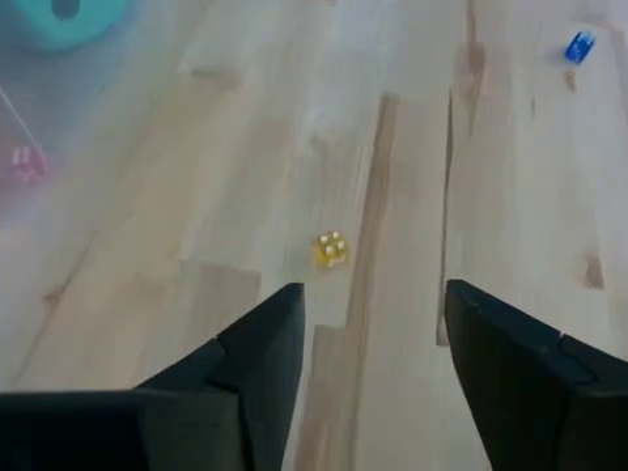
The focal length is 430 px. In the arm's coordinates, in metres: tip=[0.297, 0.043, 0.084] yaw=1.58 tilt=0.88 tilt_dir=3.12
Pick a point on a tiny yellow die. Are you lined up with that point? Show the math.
Tiny yellow die: pixel (332, 247)
Where the gripper would land if lowered vertically: (358, 379)
Gap right in the image ≈ -0.012 m
Gap up in the image ≈ 0.063 m
Image right, in the arm's axes = (cos(yaw), sin(yaw)) = (cos(1.58), sin(1.58)) = (-0.009, 1.000)
Image up, in the arm's axes = (-sin(yaw), cos(yaw)) = (-1.000, -0.009)
Move = gap right × image right + gap up × image up = -0.012 × (-0.009, 1.000) + 0.063 × (-1.000, -0.009) = (-0.063, -0.013) m
Goal = tip + move = (0.297, 0.043) + (-0.063, -0.013) = (0.234, 0.030) m
Distance to move = √((-0.063)² + (-0.013)²) = 0.064 m
Lined up (within 0.02 m)? 0.064 ≥ 0.02, so no
